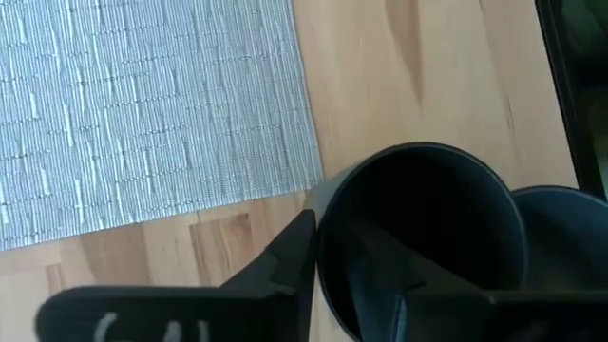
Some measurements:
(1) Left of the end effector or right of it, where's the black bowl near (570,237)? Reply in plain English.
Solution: Right, judging by the image.
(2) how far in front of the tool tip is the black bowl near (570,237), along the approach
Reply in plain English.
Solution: About 8.8 cm.
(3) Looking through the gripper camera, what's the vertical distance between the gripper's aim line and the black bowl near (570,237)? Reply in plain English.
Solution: Nudge it 5.8 cm down.
